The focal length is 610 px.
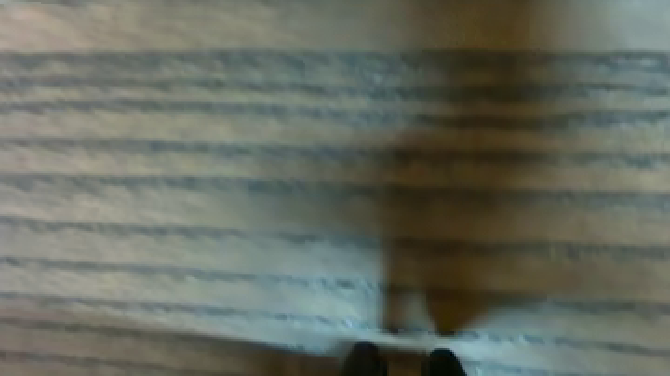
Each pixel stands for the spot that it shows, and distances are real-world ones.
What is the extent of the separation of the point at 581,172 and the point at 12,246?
10.1cm

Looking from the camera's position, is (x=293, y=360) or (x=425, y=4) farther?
(x=293, y=360)

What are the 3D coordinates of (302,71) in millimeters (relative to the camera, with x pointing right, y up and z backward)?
(-5, 18, -95)

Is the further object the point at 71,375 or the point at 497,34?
the point at 71,375

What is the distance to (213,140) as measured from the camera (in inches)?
4.04

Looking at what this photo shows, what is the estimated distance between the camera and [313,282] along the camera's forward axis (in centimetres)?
10.7

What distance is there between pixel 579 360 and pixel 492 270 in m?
0.023

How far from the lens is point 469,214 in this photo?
0.317ft

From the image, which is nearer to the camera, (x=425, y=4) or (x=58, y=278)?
(x=425, y=4)

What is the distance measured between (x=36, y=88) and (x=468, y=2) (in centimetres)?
7.2

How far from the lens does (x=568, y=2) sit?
0.083 metres

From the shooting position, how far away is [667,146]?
86mm

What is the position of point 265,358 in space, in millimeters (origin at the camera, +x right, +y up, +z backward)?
(-12, -31, -115)

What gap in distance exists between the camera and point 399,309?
4.14 inches

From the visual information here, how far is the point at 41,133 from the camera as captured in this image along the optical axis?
10.9 centimetres

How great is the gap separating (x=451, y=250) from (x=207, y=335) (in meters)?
0.048

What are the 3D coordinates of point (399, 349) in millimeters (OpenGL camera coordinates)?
(12, -28, -108)

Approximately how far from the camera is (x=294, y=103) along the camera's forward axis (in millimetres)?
97

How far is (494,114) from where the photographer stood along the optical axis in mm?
90

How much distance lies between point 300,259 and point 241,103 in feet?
0.093

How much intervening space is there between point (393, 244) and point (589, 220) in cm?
3.2
